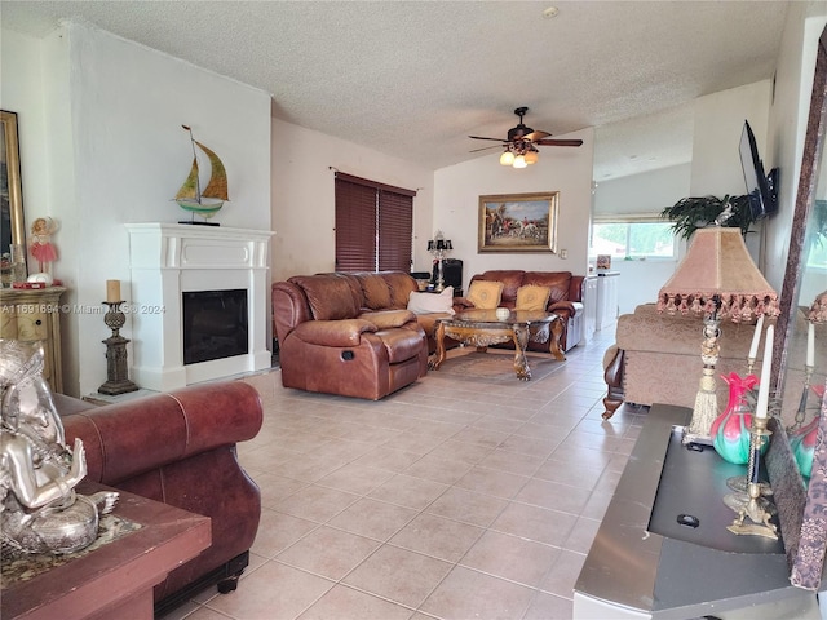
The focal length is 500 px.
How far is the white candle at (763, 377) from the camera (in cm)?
113.3
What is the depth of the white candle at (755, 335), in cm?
152.9
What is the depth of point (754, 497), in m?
1.13
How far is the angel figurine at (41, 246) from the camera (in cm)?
327.4
